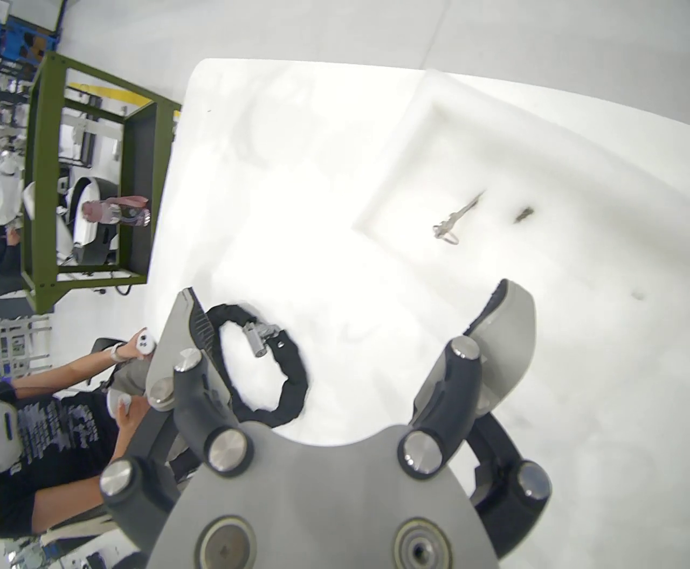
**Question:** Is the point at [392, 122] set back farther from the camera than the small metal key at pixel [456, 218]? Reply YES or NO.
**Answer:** YES.

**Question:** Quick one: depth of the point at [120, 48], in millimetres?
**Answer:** 2151 millimetres.

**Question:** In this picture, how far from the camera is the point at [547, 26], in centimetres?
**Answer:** 63.3 centimetres.

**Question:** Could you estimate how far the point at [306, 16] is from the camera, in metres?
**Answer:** 1.065 metres.

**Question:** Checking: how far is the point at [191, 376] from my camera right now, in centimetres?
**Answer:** 8.0 centimetres.

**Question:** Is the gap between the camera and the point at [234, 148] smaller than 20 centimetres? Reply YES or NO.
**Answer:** NO.

